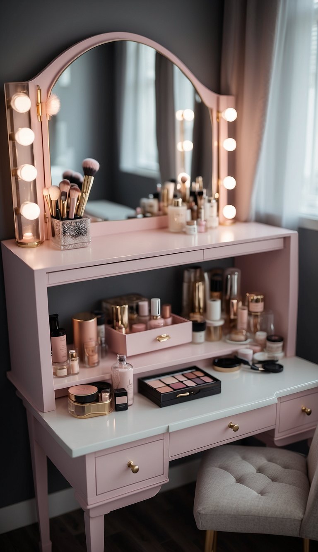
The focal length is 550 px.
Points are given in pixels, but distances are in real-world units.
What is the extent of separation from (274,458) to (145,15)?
1.63 metres

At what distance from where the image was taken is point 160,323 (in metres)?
1.93

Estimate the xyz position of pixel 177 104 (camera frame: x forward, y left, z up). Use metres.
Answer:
(2.05, -0.07, 0.64)

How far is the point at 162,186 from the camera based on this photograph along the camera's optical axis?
6.84 ft

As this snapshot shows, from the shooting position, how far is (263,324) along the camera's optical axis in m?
2.13

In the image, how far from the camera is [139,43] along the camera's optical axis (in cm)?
195

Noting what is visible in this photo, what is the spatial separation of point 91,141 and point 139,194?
0.90ft

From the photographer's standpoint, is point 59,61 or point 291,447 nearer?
point 59,61

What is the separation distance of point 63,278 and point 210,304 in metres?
0.67

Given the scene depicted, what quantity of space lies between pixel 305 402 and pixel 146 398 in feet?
1.86

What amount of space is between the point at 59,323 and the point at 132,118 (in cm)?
79

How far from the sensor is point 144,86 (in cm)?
196

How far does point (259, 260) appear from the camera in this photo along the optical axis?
2205mm

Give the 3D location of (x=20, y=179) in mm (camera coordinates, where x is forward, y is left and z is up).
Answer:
(1774, 450, 312)

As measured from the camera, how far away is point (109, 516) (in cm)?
221

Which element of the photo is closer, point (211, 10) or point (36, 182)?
point (36, 182)

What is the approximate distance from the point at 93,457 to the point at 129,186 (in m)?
0.96

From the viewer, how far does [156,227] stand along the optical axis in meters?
2.10

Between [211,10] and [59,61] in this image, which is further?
[211,10]

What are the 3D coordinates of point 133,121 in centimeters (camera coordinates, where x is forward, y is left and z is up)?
(197, 9, 56)

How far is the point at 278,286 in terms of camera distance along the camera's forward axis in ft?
6.93
